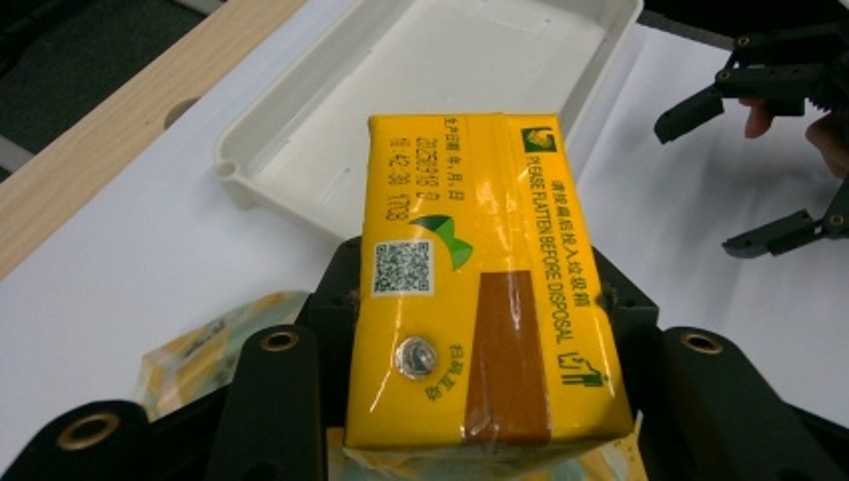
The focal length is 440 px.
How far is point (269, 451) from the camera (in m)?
0.048
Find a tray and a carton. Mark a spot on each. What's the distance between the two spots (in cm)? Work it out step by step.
Tray: at (301, 181), depth ≈ 31.8 cm
Carton: at (481, 291), depth ≈ 7.4 cm
Difference across the image ≈ 11.3 cm
Depth difference = 31.8 - 7.4 = 24.4 cm
Total distance = sqrt(difference across the image^2 + depth difference^2) = sqrt(11.3^2 + 24.4^2) = 26.9 cm
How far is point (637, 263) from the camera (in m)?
0.288
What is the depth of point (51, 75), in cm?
146.6
